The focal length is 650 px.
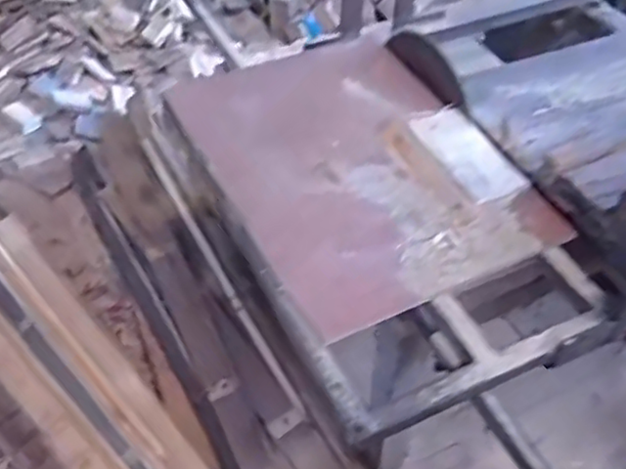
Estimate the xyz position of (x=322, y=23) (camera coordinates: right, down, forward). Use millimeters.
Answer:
(32, -705, 2224)

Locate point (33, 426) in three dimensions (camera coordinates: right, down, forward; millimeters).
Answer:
(-596, 411, 1361)

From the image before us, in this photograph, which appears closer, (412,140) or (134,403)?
(412,140)

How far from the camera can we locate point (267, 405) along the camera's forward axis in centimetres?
132.2

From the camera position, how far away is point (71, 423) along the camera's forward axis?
1275 mm

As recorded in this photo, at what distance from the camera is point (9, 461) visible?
52.41 inches

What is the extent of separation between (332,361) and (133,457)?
712 millimetres

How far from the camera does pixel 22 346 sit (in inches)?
54.50

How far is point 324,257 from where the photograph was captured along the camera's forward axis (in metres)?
0.858

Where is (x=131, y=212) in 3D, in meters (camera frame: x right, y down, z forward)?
(-0.432, -0.051, 1.552)

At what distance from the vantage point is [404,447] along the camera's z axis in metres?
1.348

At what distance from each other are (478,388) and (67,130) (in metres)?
1.445

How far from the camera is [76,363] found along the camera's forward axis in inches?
53.68

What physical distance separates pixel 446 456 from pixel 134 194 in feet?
3.108

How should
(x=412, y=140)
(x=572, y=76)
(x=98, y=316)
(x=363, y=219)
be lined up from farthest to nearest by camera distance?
1. (x=98, y=316)
2. (x=572, y=76)
3. (x=412, y=140)
4. (x=363, y=219)

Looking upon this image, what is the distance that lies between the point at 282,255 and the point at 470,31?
766 millimetres

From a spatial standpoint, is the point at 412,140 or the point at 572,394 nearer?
the point at 412,140

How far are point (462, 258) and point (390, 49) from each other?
0.517 meters

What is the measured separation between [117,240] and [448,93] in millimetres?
899

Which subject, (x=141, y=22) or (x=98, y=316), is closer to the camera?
(x=98, y=316)

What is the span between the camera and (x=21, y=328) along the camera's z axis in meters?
1.402

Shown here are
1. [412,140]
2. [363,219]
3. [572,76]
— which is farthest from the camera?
[572,76]

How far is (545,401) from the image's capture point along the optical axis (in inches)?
55.88
